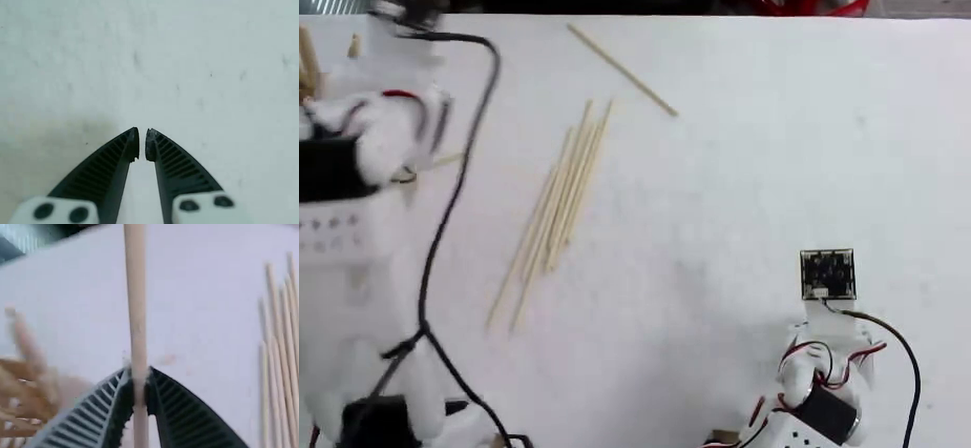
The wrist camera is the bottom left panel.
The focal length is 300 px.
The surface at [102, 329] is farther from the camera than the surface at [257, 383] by 5.1 cm.
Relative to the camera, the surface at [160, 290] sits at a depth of 35.7 cm.
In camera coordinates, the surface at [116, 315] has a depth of 36.5 cm.
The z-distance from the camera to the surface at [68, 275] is 39.6 cm.
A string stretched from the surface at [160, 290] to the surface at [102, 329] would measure 8.4 cm.
